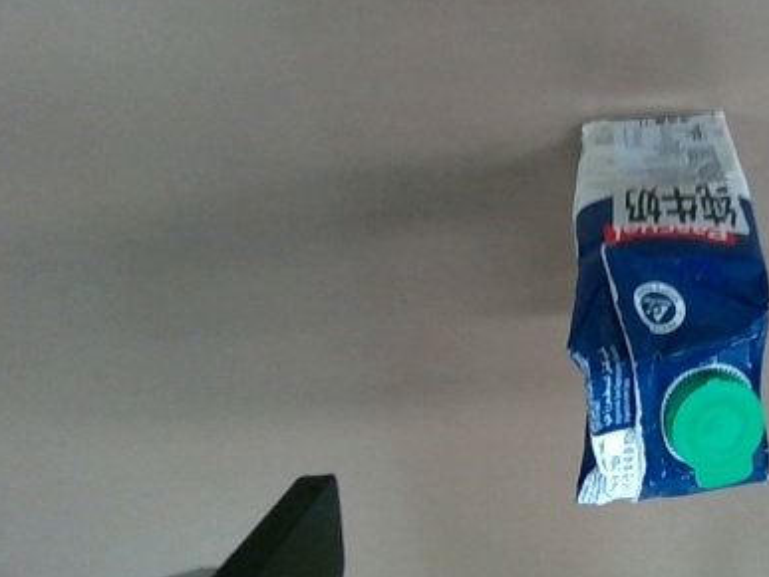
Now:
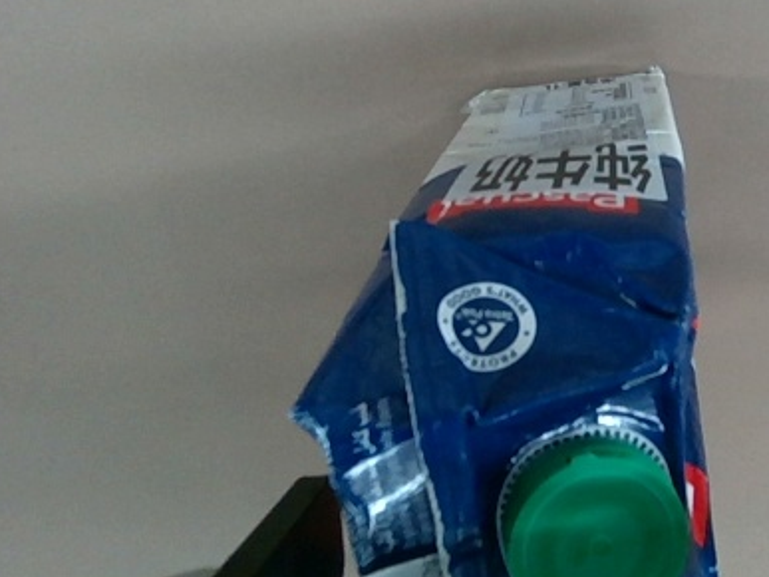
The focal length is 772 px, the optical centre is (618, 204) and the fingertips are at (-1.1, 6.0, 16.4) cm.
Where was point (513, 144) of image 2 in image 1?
[631, 175]
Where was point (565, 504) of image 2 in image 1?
[702, 405]
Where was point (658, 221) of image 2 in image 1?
[748, 249]
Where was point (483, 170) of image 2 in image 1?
[628, 203]
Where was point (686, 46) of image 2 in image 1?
[740, 95]
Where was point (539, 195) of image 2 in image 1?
[674, 229]
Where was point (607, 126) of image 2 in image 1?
[694, 165]
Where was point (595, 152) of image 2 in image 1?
[696, 192]
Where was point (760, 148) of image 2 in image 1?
out of view
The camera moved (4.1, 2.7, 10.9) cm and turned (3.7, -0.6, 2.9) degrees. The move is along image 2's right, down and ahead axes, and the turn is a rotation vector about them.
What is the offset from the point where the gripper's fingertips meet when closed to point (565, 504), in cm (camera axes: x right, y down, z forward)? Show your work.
Same point in image 1: (702, 405)
Lens distortion: small
With the camera's turn undone = (702, 405) rotated by (-3.7, 0.6, -2.9) degrees = (723, 455)
Parallax in x = 723 - 565 = 158 px
Pixels from centre = 723 - 618 = 105 px
Depth = (focal length * move right - pixels from centre * move ahead) / parallax = (772 * 4.1 - 105 * 10.9) / 158 = (3165.2 - 1144.5) / 158 = 2020.7 / 158 = 12.8 cm
Right of the camera = (x - centre x) * depth / focal length = (565 - 618) * 12.8 / 772 = -0.9 cm
Down from the camera = (y - centre y) * depth / focal length = (504 - 204) * 12.8 / 772 = 5.0 cm
Offset = (right, down, depth) - fingertips = (-0.9, 5.0, 12.8) - (-1.1, 6.0, 16.4) = (0.2, -1.0, -3.6) cm
Between the fingers? maybe
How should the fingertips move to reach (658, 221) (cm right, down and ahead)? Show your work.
Same point in image 1: (748, 249)
Lens distortion: small
With the camera's turn undone = (748, 249) rotated by (-3.7, 0.6, -2.9) degrees = (760, 292)
Parallax in x = 760 - 658 = 102 px
Pixels from centre = 760 - 618 = 142 px
Depth = (focal length * move right - pixels from centre * move ahead) / parallax = (772 * 4.1 - 142 * 10.9) / 102 = (3165.2 - 1547.8) / 102 = 1617.4 / 102 = 15.9 cm
Right of the camera = (x - centre x) * depth / focal length = (658 - 618) * 15.9 / 772 = 0.8 cm
Down from the camera = (y - centre y) * depth / focal length = (221 - 204) * 15.9 / 772 = 0.4 cm
Offset = (right, down, depth) - fingertips = (0.8, 0.4, 15.9) - (-1.1, 6.0, 16.4) = (1.9, -5.6, -0.5) cm
Between the fingers? no
